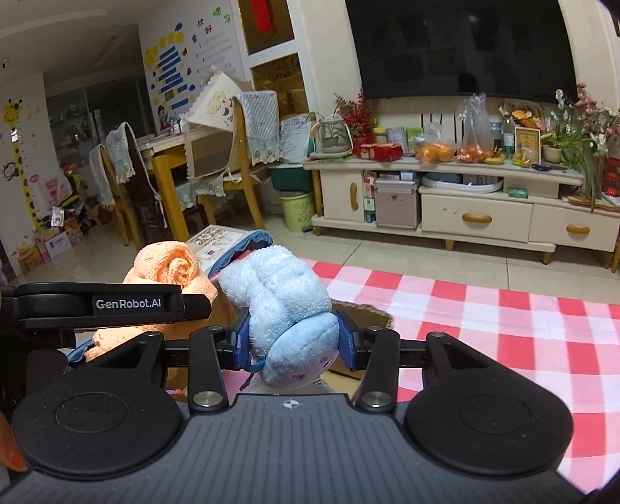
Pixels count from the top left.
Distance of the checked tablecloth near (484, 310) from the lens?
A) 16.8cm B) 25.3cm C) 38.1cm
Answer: C
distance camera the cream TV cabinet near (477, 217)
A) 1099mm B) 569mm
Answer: A
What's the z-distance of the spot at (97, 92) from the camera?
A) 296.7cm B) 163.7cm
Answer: A
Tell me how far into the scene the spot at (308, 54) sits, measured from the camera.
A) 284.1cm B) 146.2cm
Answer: B
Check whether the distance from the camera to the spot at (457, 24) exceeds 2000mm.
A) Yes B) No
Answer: B
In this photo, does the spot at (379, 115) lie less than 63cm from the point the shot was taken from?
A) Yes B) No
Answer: B
